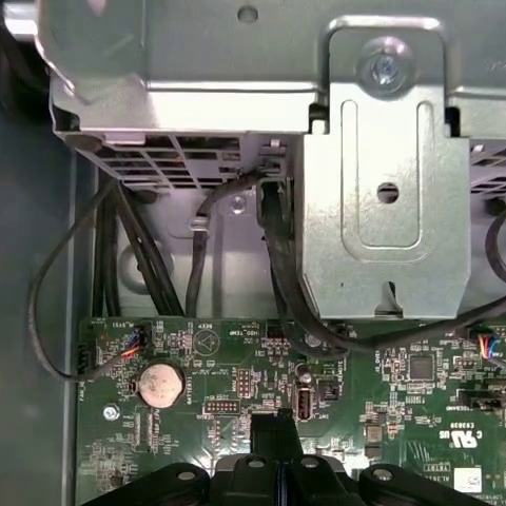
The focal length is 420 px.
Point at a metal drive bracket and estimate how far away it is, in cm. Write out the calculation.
Pixel: (384, 181)
Edges: (304, 167), (468, 167)
Size in pixels = 468 - 304 = 164 px
Actual size ≈ 4.7 cm
Distance = focal length * actual size / size in pixels = 420 * 4.7 / 164 = 12.0 cm
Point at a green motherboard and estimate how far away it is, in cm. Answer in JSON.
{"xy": [426, 408], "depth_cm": 19.7}
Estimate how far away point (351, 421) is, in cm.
19.7
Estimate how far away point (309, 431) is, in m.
0.196
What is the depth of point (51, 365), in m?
0.161
